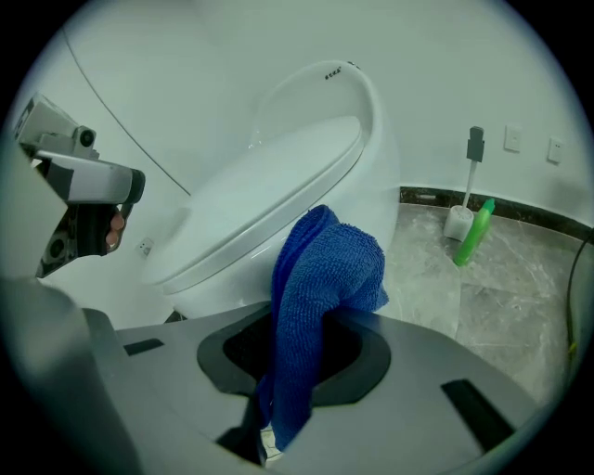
<question>How far does the camera sit from the spot at column 207, row 149, in mm?</question>
<answer>610 mm</answer>
<question>From the cloth @ column 320, row 279, how far is the spot at column 401, row 226, in mm?</question>
<answer>645 mm</answer>
<question>What is the depth value of the cloth @ column 320, row 279, in mm?</question>
<answer>80 mm</answer>
<question>Tell me the distance from the camera to the spot at column 214, row 116. In mm, please.</question>
<answer>587 mm</answer>
